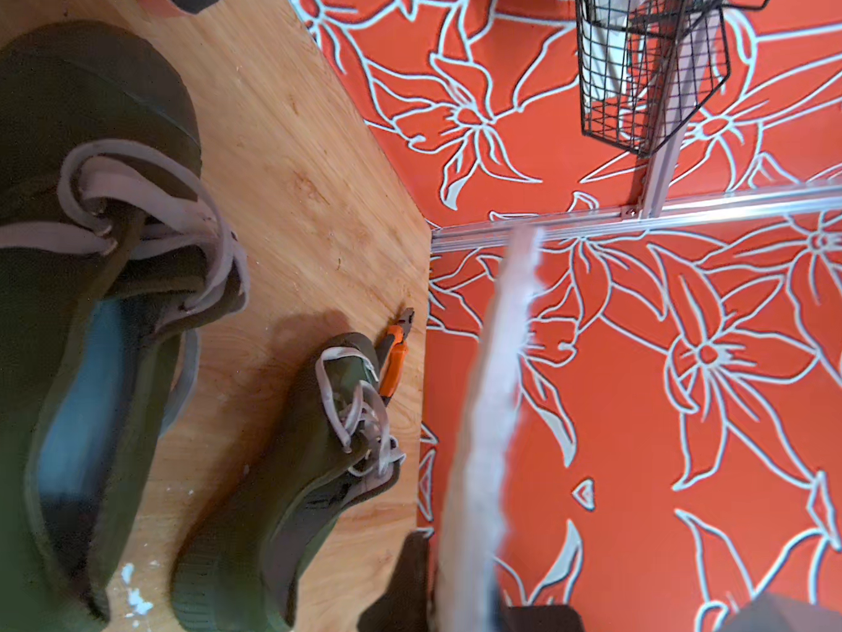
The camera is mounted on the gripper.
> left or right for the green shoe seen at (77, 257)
Left
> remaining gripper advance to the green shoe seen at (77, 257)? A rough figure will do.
9 cm
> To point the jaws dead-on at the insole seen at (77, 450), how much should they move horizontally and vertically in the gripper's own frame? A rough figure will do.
Left by 15 cm, down by 3 cm
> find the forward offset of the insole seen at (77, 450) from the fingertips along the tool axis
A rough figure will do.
6 cm
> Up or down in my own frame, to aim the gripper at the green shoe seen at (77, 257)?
Up
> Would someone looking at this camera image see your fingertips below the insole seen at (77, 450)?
Yes
